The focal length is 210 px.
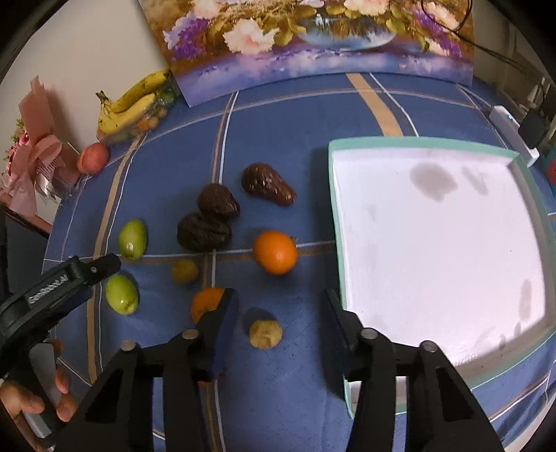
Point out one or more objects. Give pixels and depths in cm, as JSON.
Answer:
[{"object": "empty tray", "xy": [334, 195], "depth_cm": 16.2}, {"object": "small yellowish fruit", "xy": [265, 334], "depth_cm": 14.6}]

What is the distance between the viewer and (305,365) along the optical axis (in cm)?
14.8

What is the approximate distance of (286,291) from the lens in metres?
0.174

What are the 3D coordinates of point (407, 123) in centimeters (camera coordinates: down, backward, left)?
(-14.2, -19.8, -16.1)

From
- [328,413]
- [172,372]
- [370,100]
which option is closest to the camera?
[172,372]

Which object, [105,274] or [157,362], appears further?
[105,274]

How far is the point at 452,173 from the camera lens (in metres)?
0.169

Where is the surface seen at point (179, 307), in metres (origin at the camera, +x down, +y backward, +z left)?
(0.069, -0.191, 0.099)

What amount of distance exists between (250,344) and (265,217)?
0.382ft

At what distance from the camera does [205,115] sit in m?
0.299

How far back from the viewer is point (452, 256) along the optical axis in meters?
0.144

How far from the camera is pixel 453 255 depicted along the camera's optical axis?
0.472ft

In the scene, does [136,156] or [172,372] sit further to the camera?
[136,156]

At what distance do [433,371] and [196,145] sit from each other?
1.094 feet

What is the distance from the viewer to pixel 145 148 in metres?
0.316

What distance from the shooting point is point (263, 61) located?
0.263 metres

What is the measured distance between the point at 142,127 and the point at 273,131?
1.018 ft

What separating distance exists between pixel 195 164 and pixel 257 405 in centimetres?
28.2
